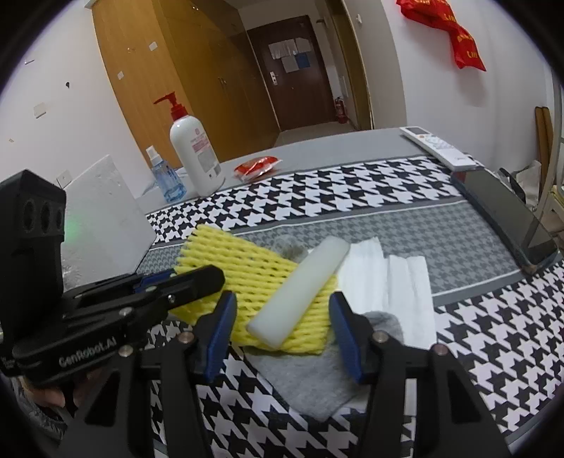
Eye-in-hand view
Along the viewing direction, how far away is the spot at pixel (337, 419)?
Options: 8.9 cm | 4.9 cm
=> 8.9 cm
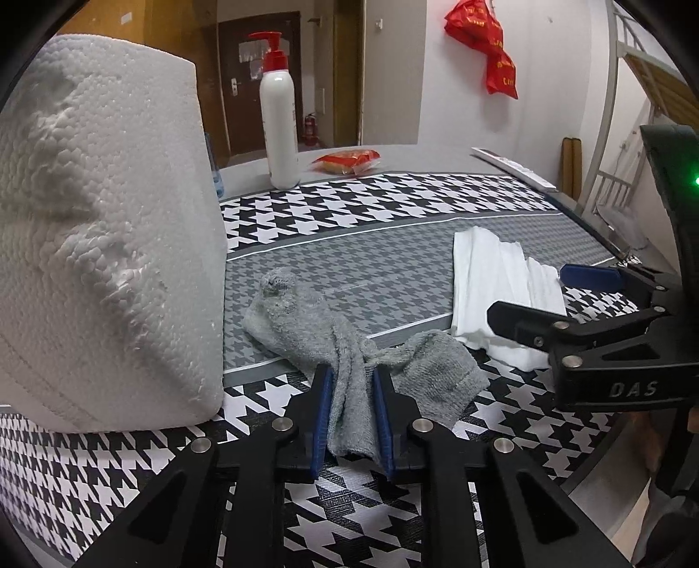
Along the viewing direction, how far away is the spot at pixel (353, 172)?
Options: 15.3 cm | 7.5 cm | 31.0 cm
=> 31.0 cm
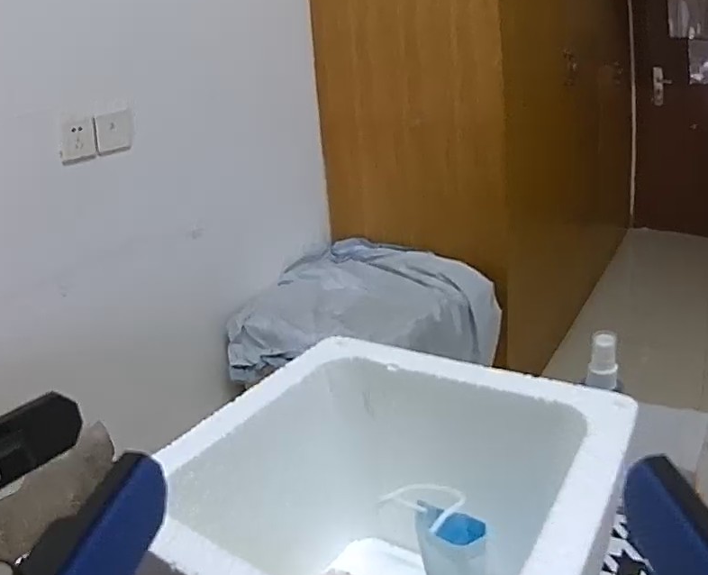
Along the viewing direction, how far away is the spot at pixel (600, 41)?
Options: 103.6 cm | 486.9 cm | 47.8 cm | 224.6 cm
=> 224.6 cm
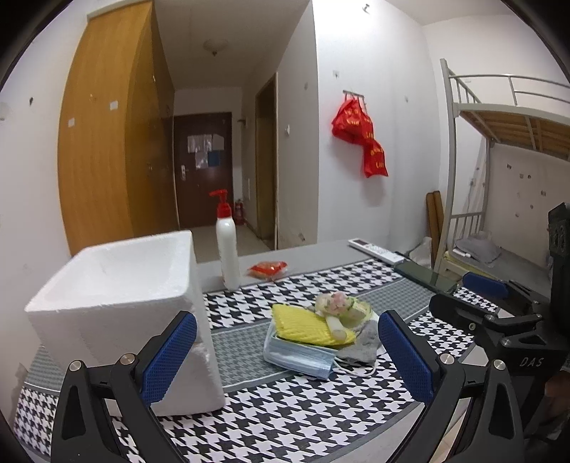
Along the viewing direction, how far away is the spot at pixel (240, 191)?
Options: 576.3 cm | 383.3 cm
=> 383.3 cm
